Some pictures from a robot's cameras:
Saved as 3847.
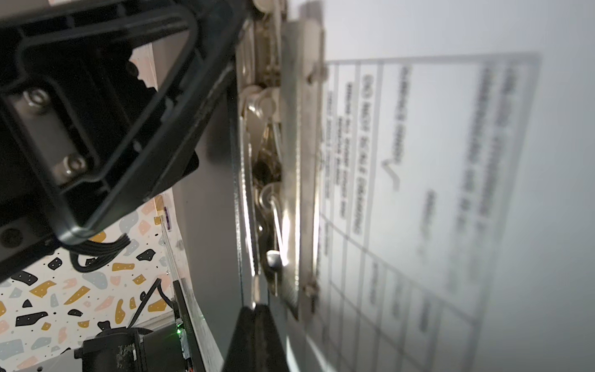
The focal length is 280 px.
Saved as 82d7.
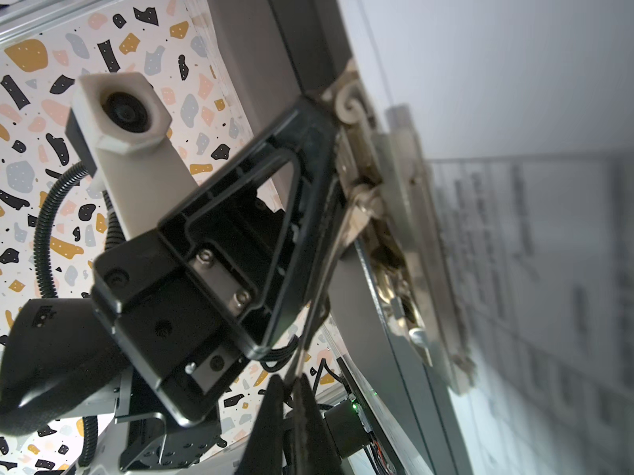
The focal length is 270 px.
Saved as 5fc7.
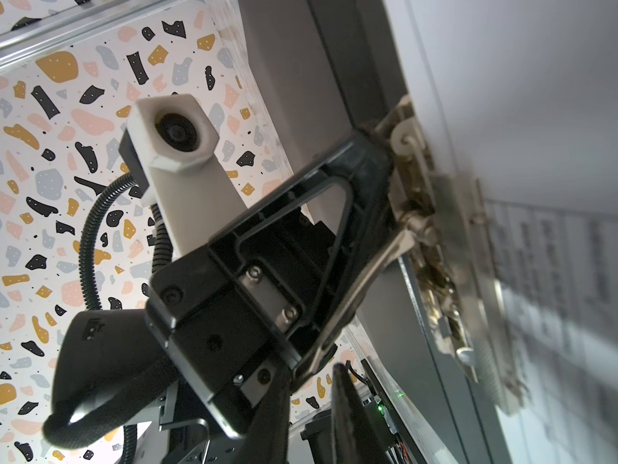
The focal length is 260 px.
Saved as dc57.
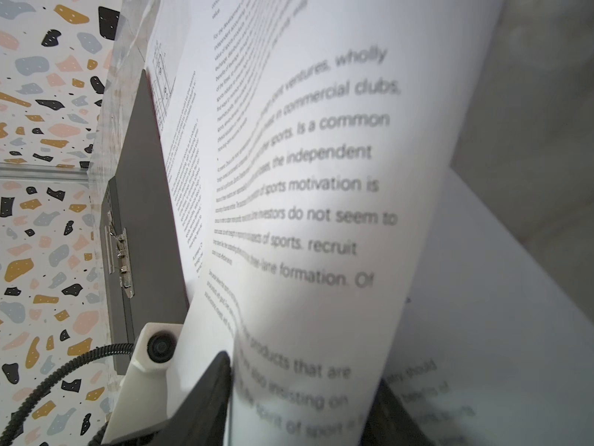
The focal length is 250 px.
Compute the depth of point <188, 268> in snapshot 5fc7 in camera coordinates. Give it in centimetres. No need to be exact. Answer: 11 centimetres
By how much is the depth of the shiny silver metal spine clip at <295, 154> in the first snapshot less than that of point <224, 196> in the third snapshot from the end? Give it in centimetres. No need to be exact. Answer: 2 centimetres
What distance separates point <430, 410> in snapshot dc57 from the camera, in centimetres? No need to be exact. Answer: 8 centimetres
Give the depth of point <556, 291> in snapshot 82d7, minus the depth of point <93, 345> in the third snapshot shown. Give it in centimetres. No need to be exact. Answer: -10 centimetres
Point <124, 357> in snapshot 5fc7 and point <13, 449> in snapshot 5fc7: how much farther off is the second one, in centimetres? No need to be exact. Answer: 51 centimetres
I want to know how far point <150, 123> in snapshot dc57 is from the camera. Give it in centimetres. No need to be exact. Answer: 27 centimetres
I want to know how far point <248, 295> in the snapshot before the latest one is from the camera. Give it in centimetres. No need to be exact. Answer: 11 centimetres
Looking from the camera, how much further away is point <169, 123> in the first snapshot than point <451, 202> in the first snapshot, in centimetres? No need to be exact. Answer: 3 centimetres
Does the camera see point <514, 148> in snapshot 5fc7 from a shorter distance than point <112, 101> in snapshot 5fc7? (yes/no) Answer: yes
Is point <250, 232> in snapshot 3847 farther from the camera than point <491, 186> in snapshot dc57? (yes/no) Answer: yes
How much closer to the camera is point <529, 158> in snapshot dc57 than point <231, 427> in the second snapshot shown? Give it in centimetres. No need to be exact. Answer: 67 centimetres
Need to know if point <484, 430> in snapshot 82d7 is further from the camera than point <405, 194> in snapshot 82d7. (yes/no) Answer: yes
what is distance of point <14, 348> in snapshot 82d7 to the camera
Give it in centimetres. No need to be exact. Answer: 12 centimetres
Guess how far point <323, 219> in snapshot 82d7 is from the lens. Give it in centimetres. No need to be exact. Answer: 8 centimetres
